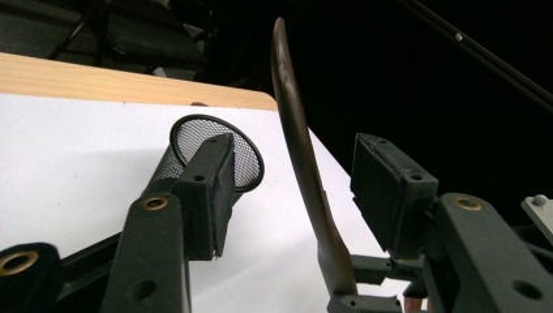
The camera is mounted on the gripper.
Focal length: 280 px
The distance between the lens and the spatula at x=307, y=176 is 4 inches.
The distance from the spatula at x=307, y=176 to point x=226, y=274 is 9 inches.
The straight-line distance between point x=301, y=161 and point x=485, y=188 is 47 inches.
